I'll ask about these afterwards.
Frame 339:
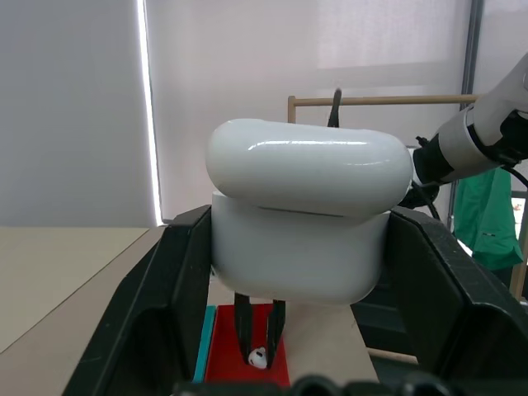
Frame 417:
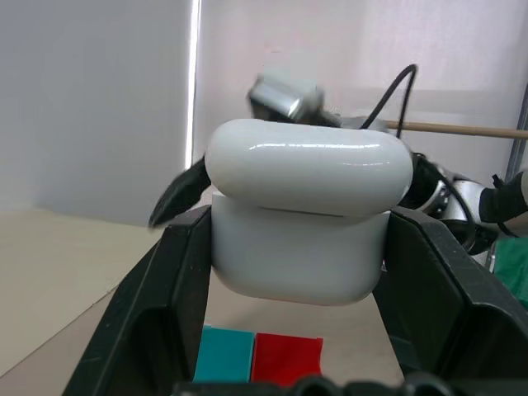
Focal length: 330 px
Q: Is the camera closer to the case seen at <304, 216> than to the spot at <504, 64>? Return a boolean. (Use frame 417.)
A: true
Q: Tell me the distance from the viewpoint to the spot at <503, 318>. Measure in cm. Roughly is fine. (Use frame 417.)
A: about 6 centimeters
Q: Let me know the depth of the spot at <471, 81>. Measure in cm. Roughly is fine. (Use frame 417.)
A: about 90 centimeters
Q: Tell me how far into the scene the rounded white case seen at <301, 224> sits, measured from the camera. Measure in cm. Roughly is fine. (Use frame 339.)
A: about 9 centimeters
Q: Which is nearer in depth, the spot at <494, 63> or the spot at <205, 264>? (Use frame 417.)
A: the spot at <205, 264>
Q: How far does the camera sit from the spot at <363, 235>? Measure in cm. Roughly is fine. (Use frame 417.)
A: about 9 centimeters
